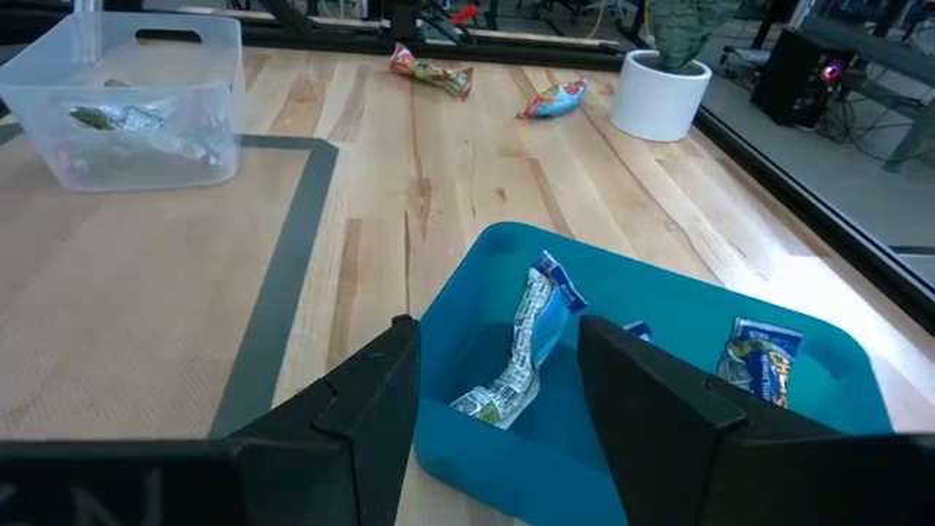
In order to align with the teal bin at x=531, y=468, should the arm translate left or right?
right
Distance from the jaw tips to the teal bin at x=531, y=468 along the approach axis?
4.1cm
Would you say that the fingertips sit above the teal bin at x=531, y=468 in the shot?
yes
